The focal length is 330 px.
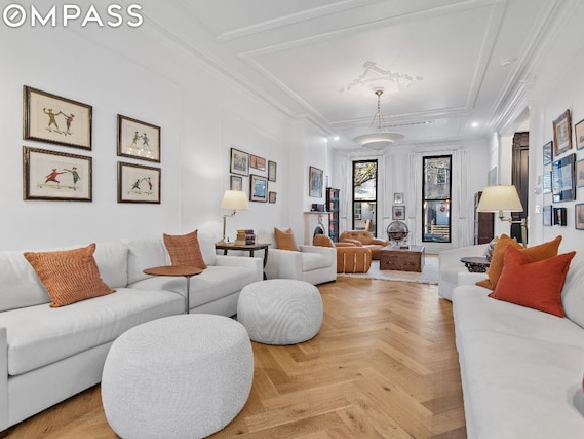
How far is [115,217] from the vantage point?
3222mm

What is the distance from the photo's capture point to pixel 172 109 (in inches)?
152

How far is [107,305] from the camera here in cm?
216

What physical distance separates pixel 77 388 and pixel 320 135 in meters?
6.45

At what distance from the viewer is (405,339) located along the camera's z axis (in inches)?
108

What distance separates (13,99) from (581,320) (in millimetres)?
4006

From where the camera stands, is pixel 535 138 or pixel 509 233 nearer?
pixel 535 138

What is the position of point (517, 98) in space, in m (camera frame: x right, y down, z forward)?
(3.38, -1.81, 4.80)

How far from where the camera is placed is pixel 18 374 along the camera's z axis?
1669 millimetres

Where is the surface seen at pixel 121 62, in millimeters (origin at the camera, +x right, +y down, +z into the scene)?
(-1644, -1518, 3226)

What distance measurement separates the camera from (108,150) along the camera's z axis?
3.15 metres

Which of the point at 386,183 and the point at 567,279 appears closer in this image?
the point at 567,279

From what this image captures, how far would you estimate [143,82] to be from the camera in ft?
11.4

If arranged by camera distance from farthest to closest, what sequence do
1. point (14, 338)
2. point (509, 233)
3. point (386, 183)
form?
1. point (386, 183)
2. point (509, 233)
3. point (14, 338)

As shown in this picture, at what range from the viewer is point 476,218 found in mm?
7635

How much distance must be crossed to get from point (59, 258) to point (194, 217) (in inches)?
77.2

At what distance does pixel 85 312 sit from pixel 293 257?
2.76 meters

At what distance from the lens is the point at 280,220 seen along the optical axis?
6.35 meters

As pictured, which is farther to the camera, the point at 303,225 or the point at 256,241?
the point at 303,225

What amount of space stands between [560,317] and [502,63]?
3513 millimetres

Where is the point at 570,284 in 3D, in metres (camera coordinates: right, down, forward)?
(1.75, 0.41, 2.01)

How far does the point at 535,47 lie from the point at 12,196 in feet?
17.3

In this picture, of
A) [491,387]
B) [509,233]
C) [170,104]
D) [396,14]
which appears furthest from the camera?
[509,233]
